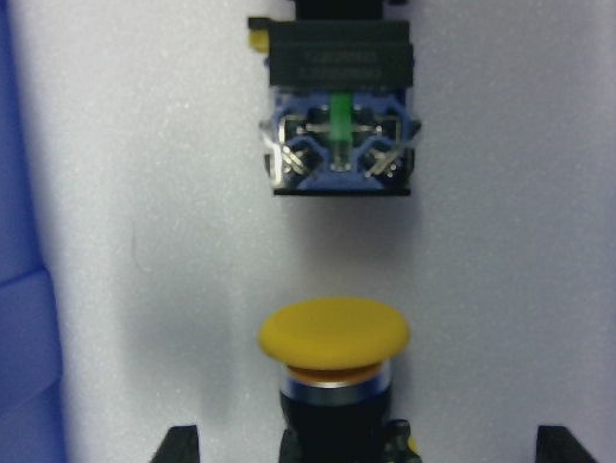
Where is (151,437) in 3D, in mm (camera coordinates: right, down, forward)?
(-48, 63, 170)

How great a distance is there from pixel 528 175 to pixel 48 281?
14.1 cm

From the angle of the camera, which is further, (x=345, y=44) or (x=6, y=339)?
(x=6, y=339)

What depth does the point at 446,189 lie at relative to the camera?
6.19 inches

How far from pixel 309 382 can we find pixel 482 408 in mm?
64

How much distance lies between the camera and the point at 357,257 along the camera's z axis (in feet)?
0.53

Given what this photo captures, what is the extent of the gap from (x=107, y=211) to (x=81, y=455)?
0.249 feet

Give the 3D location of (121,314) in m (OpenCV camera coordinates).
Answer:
(-0.055, 0.025, 0.165)

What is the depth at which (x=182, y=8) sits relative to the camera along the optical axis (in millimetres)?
153

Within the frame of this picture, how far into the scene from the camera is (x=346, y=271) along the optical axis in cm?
16.1

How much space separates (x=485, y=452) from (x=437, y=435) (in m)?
0.02

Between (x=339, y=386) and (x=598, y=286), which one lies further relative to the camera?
(x=598, y=286)

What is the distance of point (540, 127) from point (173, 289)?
0.12 meters

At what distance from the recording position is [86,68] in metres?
0.16

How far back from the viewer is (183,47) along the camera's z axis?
155mm

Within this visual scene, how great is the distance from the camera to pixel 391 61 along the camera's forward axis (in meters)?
0.12

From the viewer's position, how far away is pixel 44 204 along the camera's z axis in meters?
0.16

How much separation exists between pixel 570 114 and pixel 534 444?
0.10 m

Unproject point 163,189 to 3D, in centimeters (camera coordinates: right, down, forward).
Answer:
(-4.1, -1.2, 16.0)

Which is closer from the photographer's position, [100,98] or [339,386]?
[339,386]

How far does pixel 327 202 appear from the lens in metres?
0.16
